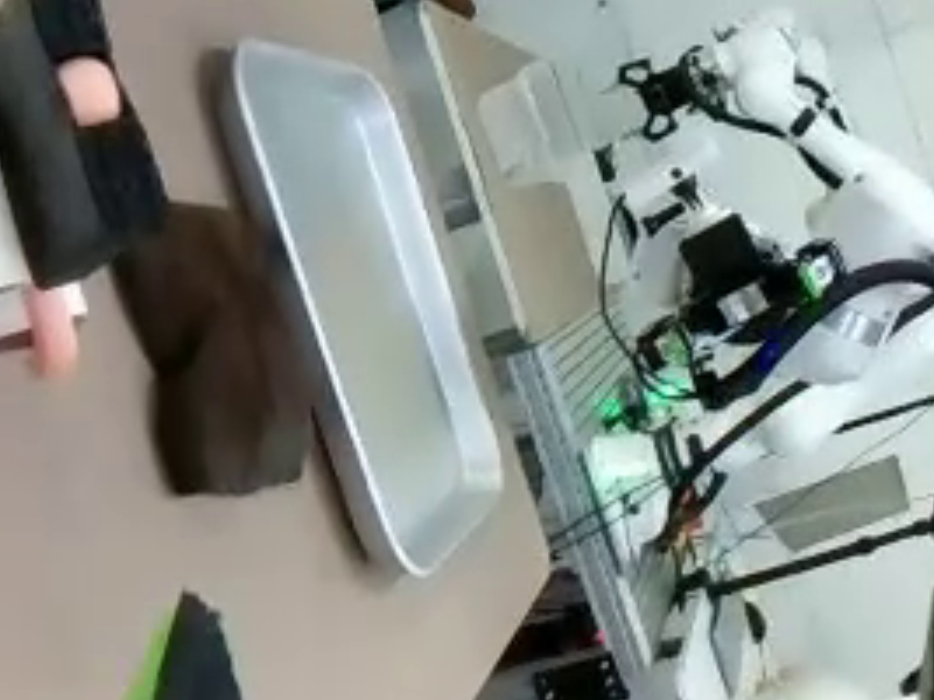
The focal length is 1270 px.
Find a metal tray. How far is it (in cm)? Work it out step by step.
Position in the image: (320, 148)
Opposite edges: (287, 51), (451, 553)
Span in the image = sqrt((451 - 287)**2 + (553 - 51)**2) = 528 px
Real span ~ 36.5 cm
Depth = focal length * real span / span in the image = 1270 * 36.5 / 528 = 87.8 cm
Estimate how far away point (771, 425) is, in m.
2.083
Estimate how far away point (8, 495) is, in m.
0.467
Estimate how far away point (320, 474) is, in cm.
74.3
